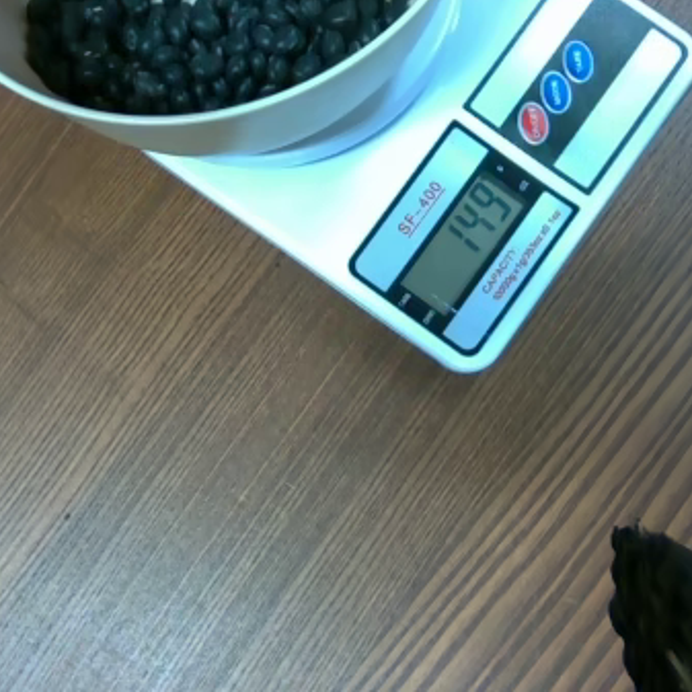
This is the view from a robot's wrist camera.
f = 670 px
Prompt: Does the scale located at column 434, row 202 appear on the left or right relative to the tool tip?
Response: Right

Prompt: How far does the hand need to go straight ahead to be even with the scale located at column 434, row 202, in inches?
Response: About 6.4 in

